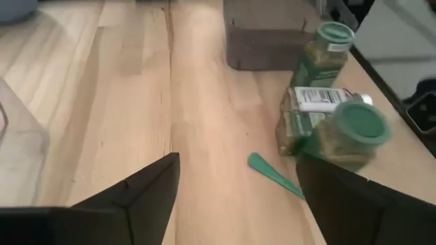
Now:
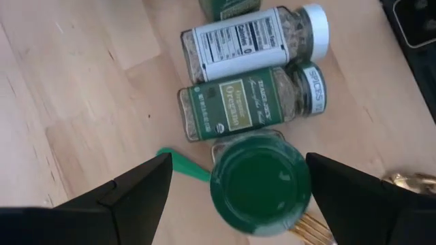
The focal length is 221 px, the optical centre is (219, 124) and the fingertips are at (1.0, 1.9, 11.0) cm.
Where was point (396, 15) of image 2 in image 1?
[409, 115]
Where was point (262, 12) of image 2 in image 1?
[333, 88]
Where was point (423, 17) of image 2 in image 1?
[426, 114]
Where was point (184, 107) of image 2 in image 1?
[286, 120]
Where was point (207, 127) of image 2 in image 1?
[301, 131]
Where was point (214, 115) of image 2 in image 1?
[306, 126]
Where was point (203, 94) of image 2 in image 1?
[299, 115]
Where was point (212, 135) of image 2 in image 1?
[304, 136]
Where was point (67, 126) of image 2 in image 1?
[187, 126]
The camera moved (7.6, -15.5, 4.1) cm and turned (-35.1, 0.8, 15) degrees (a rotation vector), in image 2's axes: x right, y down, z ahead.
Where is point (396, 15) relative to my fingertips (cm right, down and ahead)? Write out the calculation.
Same point in image 1: (409, 115)
Lens distortion: small
Corrected for the turn = (409, 115) rotated by (35.1, -0.8, -15) degrees = (437, -118)
Disparity in y = -118 - 15 = -133 px
Pixels from centre = -118 - 124 = -242 px
Depth = (focal length * move down - pixels from centre * move ahead) / disparity = (221 * (-15.5) - (-242) * 4.1) / (-133) = (-3425.5 - (-992.2)) / (-133) = -2433.3 / (-133) = 18.3 cm
Right of the camera ~ 14.8 cm
Down from the camera ~ -9.2 cm
Offset = (right, down, depth) - fingertips = (14.8, -9.2, 18.3) - (1.0, 1.9, 11.0) = (13.8, -11.1, 7.3) cm
Would the fingertips close on that exact spot? no
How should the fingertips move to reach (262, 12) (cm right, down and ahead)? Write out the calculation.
Same point in image 1: (333, 88)
Lens distortion: small
Corrected for the turn = (333, 88) rotated by (35.1, -0.8, -15) degrees = (337, -138)
Disparity in y = -138 - 12 = -150 px
Pixels from centre = -138 - 124 = -262 px
Depth = (focal length * move down - pixels from centre * move ahead) / disparity = (221 * (-15.5) - (-262) * 4.1) / (-150) = (-3425.5 - (-1074.2)) / (-150) = -2351.3 / (-150) = 15.7 cm
Right of the camera = (x - centre x) * depth / focal length = (262 - 219) * 15.7 / 221 = 3.1 cm
Down from the camera = (y - centre y) * depth / focal length = (12 - 124) * 15.7 / 221 = -8.0 cm
Offset = (right, down, depth) - fingertips = (3.1, -8.0, 15.7) - (1.0, 1.9, 11.0) = (2.1, -9.9, 4.7) cm
Would the fingertips close on that exact spot? no
